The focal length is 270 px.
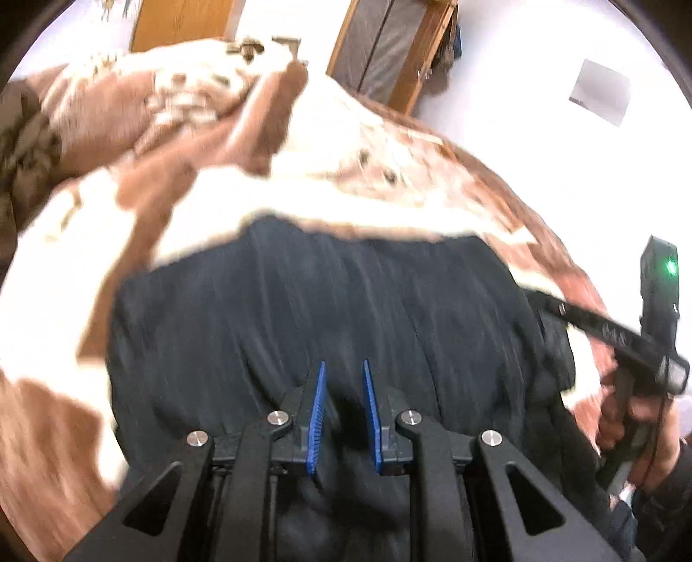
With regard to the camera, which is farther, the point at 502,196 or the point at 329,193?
the point at 502,196

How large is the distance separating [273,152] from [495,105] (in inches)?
72.03

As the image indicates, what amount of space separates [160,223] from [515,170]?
1.791m

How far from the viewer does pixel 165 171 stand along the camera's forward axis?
0.325m

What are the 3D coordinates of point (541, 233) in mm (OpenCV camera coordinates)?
(541, -171, 557)

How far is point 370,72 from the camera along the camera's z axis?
2113 millimetres

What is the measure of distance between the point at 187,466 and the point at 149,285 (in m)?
0.159

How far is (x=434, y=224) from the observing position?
457mm

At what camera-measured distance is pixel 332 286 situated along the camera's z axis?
17.8 centimetres

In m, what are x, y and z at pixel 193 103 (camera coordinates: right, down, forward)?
(-0.269, -0.350, 0.328)

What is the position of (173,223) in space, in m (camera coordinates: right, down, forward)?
(-0.214, -0.093, 0.281)

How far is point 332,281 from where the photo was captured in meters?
0.181

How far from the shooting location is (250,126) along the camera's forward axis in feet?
1.362

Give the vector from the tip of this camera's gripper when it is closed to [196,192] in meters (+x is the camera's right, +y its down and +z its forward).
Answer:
(-0.214, -0.188, 0.198)

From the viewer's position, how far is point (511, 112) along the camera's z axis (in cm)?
116.7

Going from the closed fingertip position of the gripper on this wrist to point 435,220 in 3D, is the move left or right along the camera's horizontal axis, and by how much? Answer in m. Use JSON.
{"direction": "right", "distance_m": 0.178}

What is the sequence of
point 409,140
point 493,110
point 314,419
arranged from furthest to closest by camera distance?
point 493,110 → point 409,140 → point 314,419

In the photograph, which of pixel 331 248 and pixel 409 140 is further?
pixel 409 140

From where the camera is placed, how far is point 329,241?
211 millimetres

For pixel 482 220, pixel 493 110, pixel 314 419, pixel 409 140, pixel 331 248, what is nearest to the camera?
pixel 314 419

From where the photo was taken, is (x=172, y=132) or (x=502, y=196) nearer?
(x=172, y=132)

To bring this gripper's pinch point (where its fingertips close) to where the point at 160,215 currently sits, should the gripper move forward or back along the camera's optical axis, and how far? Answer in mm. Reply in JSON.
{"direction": "forward", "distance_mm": 153}

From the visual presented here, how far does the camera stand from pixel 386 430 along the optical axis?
0.236 feet

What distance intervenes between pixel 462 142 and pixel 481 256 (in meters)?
2.017

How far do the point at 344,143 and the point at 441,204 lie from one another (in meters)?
0.246

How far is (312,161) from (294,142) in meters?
0.068

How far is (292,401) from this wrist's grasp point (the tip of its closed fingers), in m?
0.048
